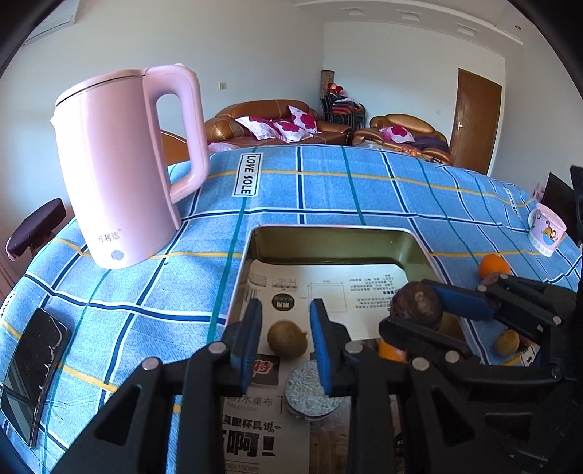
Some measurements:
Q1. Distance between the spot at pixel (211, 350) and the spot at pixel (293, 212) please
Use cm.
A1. around 22.5 cm

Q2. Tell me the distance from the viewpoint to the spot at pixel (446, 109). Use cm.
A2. around 250.0 cm

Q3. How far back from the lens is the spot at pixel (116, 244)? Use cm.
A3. around 19.3 cm

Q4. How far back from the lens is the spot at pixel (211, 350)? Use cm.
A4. around 7.5 cm

